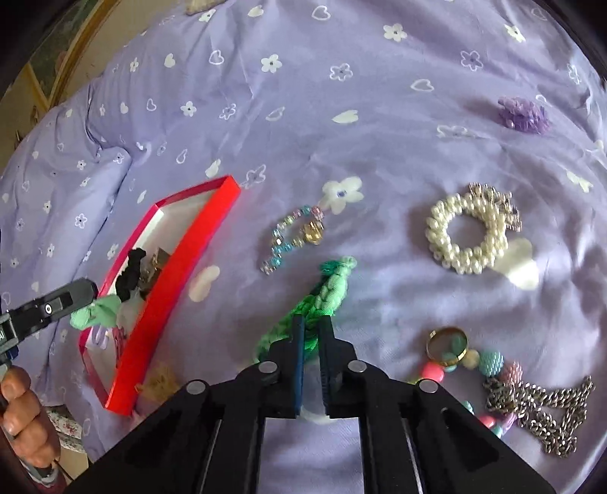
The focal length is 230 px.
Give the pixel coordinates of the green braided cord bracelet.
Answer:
(326, 296)

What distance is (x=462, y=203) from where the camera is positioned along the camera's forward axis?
0.434ft

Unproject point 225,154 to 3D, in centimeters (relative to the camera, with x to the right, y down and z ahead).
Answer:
(-14.5, -18.8, 36.6)

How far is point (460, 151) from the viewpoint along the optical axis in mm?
163

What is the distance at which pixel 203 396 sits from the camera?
0.195ft

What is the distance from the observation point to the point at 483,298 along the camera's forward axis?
103mm

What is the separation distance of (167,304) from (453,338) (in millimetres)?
222

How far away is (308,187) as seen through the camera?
217 millimetres

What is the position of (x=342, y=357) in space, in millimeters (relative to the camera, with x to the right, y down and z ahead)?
(13, 37, 85)

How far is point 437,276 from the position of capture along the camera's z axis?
0.124 metres

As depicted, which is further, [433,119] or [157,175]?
[157,175]

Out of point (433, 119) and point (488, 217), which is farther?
point (433, 119)

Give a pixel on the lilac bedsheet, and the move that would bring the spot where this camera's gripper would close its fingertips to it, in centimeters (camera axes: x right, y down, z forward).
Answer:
(304, 114), offset (-0.7, -26.0, 17.9)

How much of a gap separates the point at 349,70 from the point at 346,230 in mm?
346

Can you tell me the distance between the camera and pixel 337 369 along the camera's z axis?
3.06 inches

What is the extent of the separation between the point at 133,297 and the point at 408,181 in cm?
34.4

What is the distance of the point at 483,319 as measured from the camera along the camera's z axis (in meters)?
0.097

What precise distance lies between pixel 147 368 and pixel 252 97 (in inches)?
19.25

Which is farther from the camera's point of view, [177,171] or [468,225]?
[177,171]
